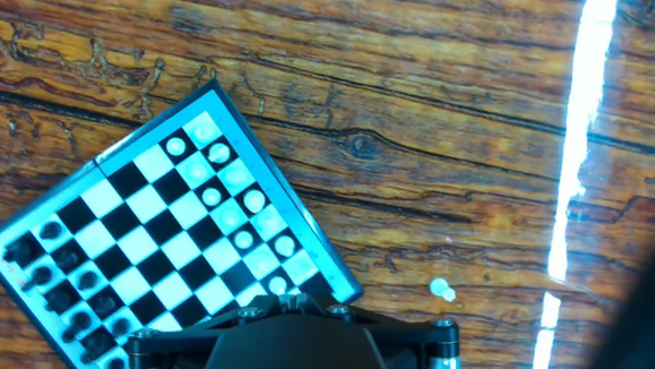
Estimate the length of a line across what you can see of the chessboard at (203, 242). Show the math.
Actual size ≈ 21.8 cm
Edge pixels: (54, 348), (287, 184)
Apparent size = √((287 - 54)² + (348 - 184)²) = 285 px
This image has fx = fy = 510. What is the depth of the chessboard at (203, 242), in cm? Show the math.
Depth = focal length · actual size / apparent size = 510 · 21.8 / 285 = 39.0 cm
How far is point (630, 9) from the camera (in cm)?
44.7
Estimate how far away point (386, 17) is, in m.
0.423
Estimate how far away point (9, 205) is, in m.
0.398
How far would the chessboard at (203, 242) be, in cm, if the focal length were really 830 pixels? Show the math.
Depth = focal length · actual size / apparent size = 830 · 21.8 / 285 = 63.5 cm
